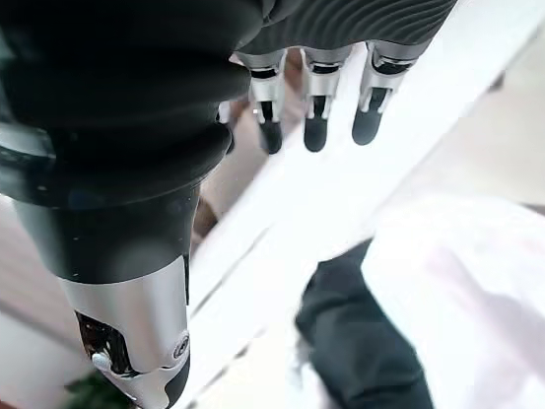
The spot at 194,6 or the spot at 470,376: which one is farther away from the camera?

spot at 470,376

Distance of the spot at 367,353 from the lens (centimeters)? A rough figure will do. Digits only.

21

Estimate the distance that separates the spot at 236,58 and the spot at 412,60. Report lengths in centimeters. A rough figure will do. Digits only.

9

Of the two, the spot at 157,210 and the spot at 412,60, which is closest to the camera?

spot at 157,210

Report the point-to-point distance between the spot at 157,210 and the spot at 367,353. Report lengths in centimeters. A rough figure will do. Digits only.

20

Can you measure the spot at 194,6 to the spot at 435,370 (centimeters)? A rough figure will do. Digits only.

22

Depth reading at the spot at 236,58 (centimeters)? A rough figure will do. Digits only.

17

